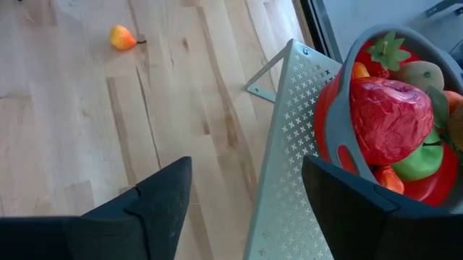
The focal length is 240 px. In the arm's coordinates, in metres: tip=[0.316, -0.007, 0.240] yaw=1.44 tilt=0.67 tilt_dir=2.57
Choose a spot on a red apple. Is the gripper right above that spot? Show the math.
Red apple: at (391, 108)
Spot straight below the gripper: (182, 179)
Error right in the picture ~ 0.128 m
Error up in the picture ~ 0.051 m
Picture right, in the arm's axes = (cos(yaw), sin(yaw)) = (cos(1.44), sin(1.44)) = (0.130, 0.991)
Picture up, in the arm's axes = (-sin(yaw), cos(yaw)) = (-0.991, 0.130)
Move = error right * picture right + error up * picture up = 0.128 * (0.130, 0.991) + 0.051 * (-0.991, 0.130) = (-0.034, 0.133) m
Target = tip + move = (0.316, -0.007) + (-0.034, 0.133) = (0.282, 0.126) m
Length of the move = sqrt((-0.034)**2 + 0.133**2) = 0.137 m
Lined up (within 0.02 m)? 0.137 >= 0.02, so no
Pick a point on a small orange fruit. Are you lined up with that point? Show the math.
Small orange fruit: at (123, 40)
Spot straight below the gripper: (182, 179)
Error right in the picture ~ -0.095 m
Error up in the picture ~ 0.188 m
Picture right, in the arm's axes = (cos(yaw), sin(yaw)) = (cos(1.44), sin(1.44)) = (0.130, 0.991)
Picture up, in the arm's axes = (-sin(yaw), cos(yaw)) = (-0.991, 0.130)
Move = error right * picture right + error up * picture up = -0.095 * (0.130, 0.991) + 0.188 * (-0.991, 0.130) = (-0.199, -0.070) m
Target = tip + move = (0.316, -0.007) + (-0.199, -0.070) = (0.117, -0.077) m
Length of the move = sqrt((-0.199)**2 + (-0.070)**2) = 0.211 m
Lined up (within 0.02 m)? 0.211 >= 0.02, so no
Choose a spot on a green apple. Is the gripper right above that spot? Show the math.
Green apple: at (418, 166)
Spot straight below the gripper: (182, 179)
Error right in the picture ~ 0.210 m
Error up in the picture ~ 0.012 m
Picture right, in the arm's axes = (cos(yaw), sin(yaw)) = (cos(1.44), sin(1.44)) = (0.130, 0.991)
Picture up, in the arm's axes = (-sin(yaw), cos(yaw)) = (-0.991, 0.130)
Move = error right * picture right + error up * picture up = 0.210 * (0.130, 0.991) + 0.012 * (-0.991, 0.130) = (0.015, 0.210) m
Target = tip + move = (0.316, -0.007) + (0.015, 0.210) = (0.331, 0.203) m
Length of the move = sqrt(0.015**2 + 0.210**2) = 0.211 m
Lined up (within 0.02 m)? 0.211 >= 0.02, so no
